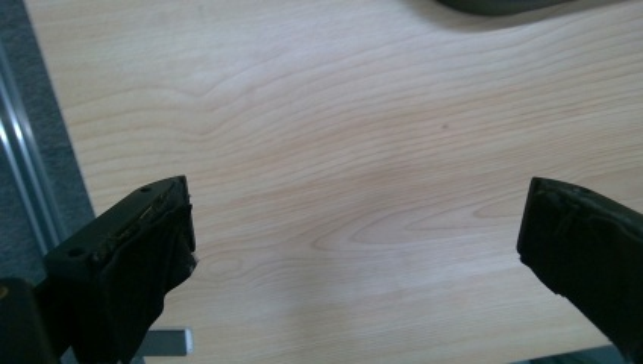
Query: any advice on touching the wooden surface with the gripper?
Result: go gently, don't scrape it
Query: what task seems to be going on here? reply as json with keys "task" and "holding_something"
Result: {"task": "unclear, the open gripper is just over a wooden surface", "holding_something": false}
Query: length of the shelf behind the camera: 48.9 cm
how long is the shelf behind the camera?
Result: 48.9 cm
Query: Pick the nearer of the spot at pixel (18, 163) and the spot at pixel (499, 120).
Result: the spot at pixel (499, 120)
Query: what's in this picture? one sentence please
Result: a pale wood-grain surface seen from above, with black gripper jaws at both sides, a shiny metal strip along the left and part of a dark object at the top edge.
Query: whats closer to the camera the metal rail at (31, 188) or the spot at pixel (569, 319)
Result: the spot at pixel (569, 319)
Query: Distance from the metal rail at (31, 188) to the spot at pixel (499, 120)?
Result: 48.6 in
